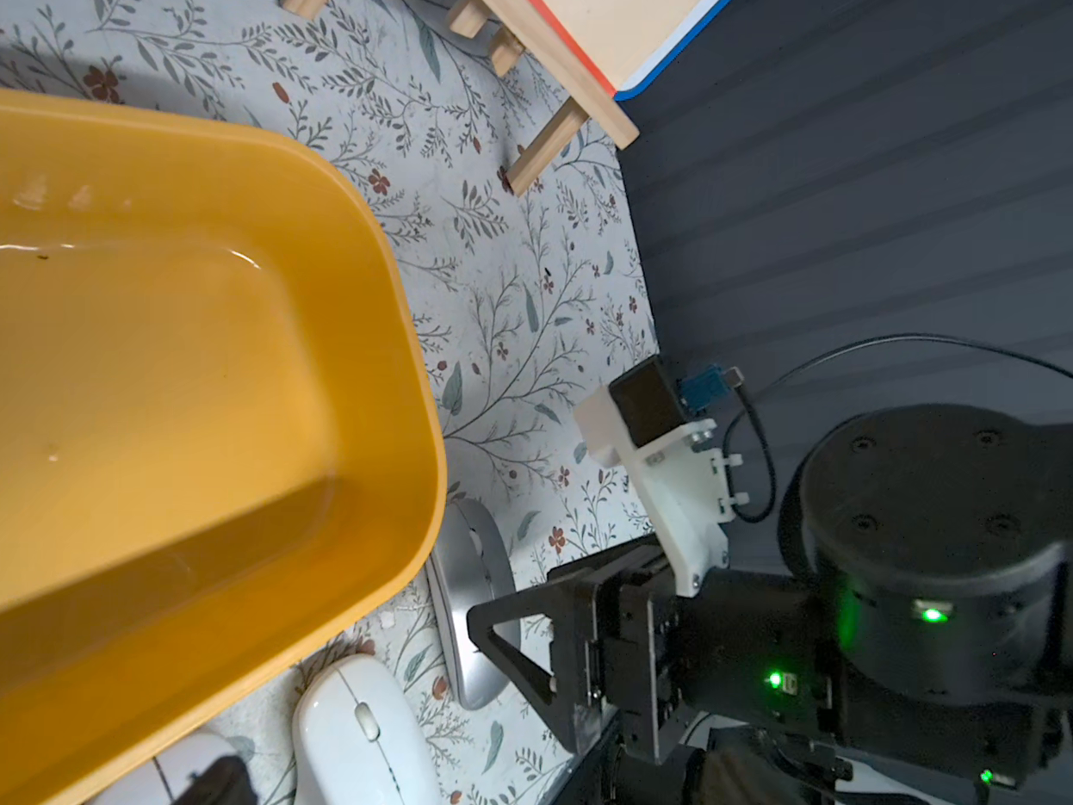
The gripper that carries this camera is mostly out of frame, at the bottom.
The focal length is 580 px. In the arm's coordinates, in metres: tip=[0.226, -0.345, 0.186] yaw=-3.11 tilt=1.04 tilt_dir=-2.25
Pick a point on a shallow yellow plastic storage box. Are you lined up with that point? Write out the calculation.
Shallow yellow plastic storage box: at (48, 466)
Going straight down, the gripper lands at: (201, 712)
Gap right in the picture ≈ -0.033 m
Gap up in the picture ≈ 0.070 m
Picture right, in the arm's axes = (cos(yaw), sin(yaw)) = (cos(-3.11), sin(-3.11)) = (-1.000, -0.032)
Picture up, in the arm's axes = (-sin(yaw), cos(yaw)) = (0.032, -1.000)
Move = gap right * picture right + gap up * picture up = -0.033 * (-1.000, -0.032) + 0.070 * (0.032, -1.000) = (0.035, -0.069) m
New position = tip + move = (0.226, -0.345) + (0.035, -0.069) = (0.261, -0.414) m
Length of the move = sqrt(0.035^2 + (-0.069)^2) = 0.077 m
Lined up (within 0.02 m)? 0.077 >= 0.02, so no
